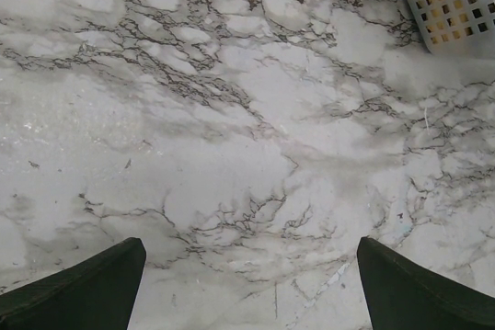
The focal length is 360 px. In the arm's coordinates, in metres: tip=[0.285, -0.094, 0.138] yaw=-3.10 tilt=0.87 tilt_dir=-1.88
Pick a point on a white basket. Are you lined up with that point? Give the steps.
White basket: pixel (467, 14)
Spot straight below the gripper: (193, 213)
Gap right in the picture ≈ 0.179 m
Gap up in the picture ≈ 0.142 m
Picture right, in the arm's axes = (cos(yaw), sin(yaw)) = (cos(-3.10), sin(-3.10)) = (-0.999, -0.042)
Picture up, in the arm's axes = (-sin(yaw), cos(yaw)) = (0.042, -0.999)
Move = gap right × picture right + gap up × picture up = 0.179 × (-0.999, -0.042) + 0.142 × (0.042, -0.999) = (-0.173, -0.149) m
Goal = tip + move = (0.285, -0.094) + (-0.173, -0.149) = (0.112, -0.243) m
Length of the move = √((-0.173)² + (-0.149)²) = 0.228 m
Lined up (within 0.02 m)? 0.228 ≥ 0.02, so no
